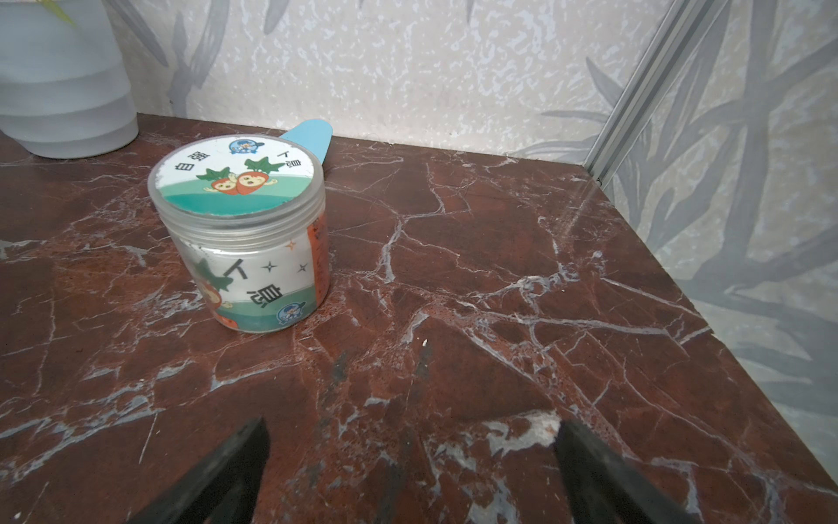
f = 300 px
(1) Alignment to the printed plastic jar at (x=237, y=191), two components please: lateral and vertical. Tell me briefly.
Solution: Roughly 3.2 inches to the left and 2.0 inches up.
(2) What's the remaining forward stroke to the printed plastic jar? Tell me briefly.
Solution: 3.3 inches from the fingertips.
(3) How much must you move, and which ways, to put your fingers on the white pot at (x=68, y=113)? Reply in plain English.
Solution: About 11.6 inches to the left, 3.2 inches up and 9.0 inches forward.
